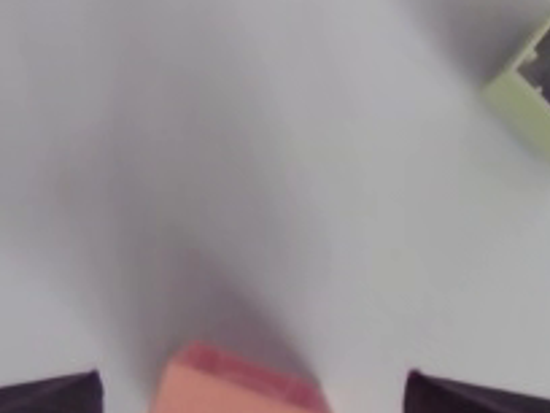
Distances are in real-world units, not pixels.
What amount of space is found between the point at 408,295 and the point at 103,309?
0.223 feet

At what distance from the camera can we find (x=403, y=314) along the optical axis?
0.434ft

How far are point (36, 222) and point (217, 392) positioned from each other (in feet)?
0.20

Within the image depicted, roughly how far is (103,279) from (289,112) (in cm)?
5.6

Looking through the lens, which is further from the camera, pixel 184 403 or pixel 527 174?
pixel 527 174

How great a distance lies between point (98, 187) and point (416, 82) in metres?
0.08

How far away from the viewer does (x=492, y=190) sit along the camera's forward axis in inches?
5.32

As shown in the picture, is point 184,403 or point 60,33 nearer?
point 184,403

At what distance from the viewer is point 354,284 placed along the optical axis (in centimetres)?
13.3

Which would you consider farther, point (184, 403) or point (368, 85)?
point (368, 85)

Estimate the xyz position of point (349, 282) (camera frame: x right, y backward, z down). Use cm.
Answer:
(1.6, -13.3, 1.6)

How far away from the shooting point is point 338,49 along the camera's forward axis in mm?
138

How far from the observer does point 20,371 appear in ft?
0.43

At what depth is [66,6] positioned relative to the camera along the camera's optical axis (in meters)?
0.14

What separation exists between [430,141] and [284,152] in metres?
0.03

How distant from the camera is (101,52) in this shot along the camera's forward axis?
0.453 ft

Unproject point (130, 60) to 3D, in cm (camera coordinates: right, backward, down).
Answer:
(-3.3, -13.8, -3.4)

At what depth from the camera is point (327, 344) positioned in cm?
13.2

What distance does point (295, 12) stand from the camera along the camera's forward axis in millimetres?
139

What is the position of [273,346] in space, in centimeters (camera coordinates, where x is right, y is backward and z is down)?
(0.0, -13.2, 3.1)

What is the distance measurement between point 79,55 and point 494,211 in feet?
0.34
